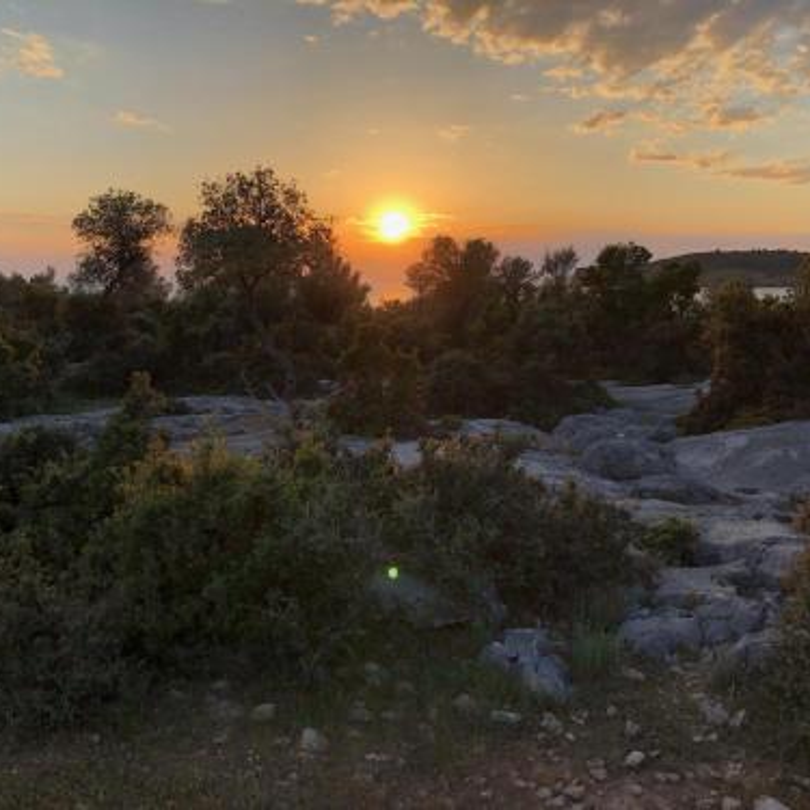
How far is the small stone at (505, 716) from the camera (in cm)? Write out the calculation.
Endpoints: (489, 714), (522, 719)
Physical size ≈ 22.4 cm
Size in pixels = √((522 − 489)² + (719 − 714)²) = 33 px
Focal length ≈ 880 px
Distance = focal length × physical size ÷ size in pixels = 880 × 22.4 ÷ 33 = 597.3 cm
